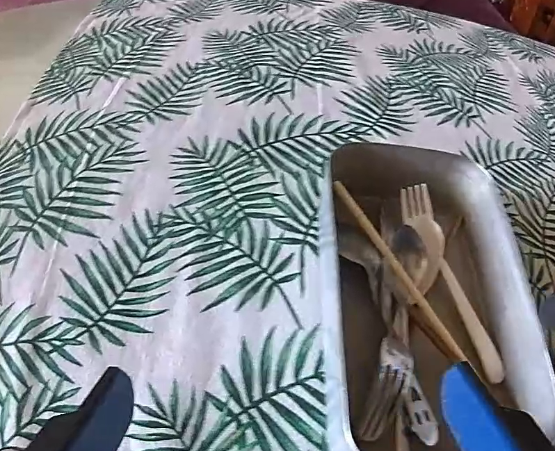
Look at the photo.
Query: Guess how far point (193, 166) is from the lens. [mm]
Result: about 333 mm
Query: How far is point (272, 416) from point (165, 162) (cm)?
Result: about 21.2 cm
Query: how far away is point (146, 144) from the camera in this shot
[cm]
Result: about 34.8 cm
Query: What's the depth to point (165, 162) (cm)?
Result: about 33.5 cm
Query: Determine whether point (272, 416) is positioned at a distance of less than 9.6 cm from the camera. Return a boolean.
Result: false
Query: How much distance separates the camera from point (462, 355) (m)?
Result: about 0.235 m
